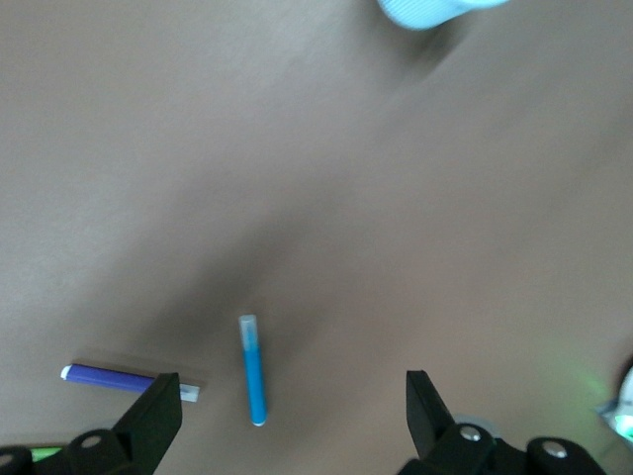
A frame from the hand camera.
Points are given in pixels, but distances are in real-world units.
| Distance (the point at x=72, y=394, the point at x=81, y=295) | 116 millimeters |
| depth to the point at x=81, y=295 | 361 millimeters |
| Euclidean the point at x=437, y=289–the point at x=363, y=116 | 193 millimeters |
